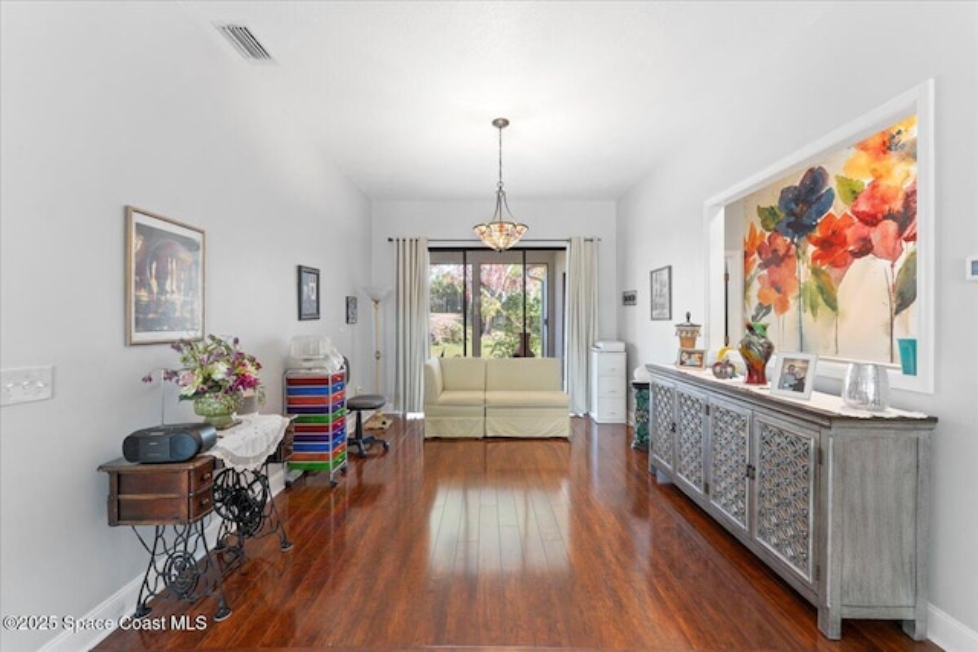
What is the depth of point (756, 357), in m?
2.982
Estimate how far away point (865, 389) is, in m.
2.170
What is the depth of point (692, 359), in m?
3.811
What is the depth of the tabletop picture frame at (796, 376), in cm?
252.7
